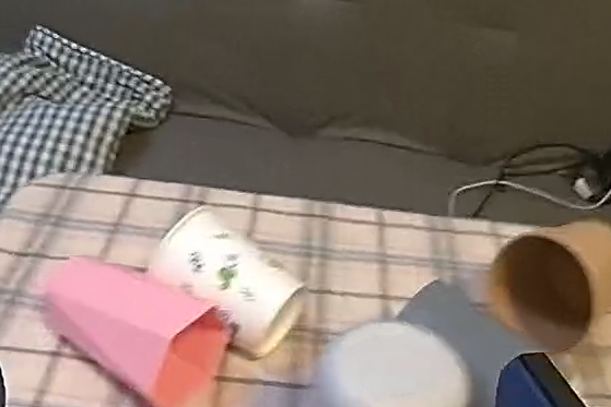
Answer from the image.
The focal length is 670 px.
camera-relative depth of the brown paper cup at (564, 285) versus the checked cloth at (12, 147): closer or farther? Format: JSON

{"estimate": "closer"}

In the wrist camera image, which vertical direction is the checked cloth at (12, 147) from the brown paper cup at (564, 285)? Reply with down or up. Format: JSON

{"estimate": "up"}

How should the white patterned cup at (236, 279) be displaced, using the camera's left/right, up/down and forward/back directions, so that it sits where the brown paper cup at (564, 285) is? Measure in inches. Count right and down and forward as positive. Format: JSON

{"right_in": 10.1, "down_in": 1.0, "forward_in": 3.8}

